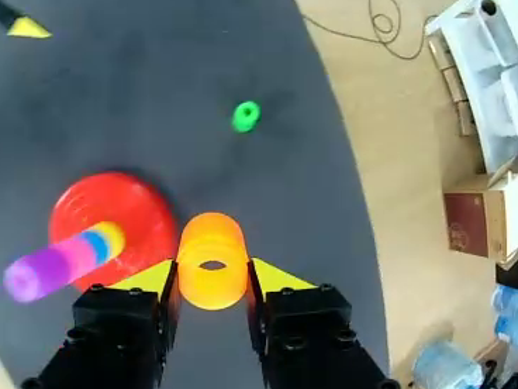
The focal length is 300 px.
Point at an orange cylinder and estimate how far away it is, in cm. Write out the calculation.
Pixel: (213, 257)
Opposite edges: (178, 261), (247, 261)
Span in pixels = 247 - 178 = 69 px
Real span ≈ 2.7 cm
Depth = focal length * real span / span in pixels = 300 * 2.7 / 69 = 11.7 cm
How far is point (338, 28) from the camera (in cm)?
119.8
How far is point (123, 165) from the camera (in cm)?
37.6
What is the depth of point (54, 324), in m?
0.36
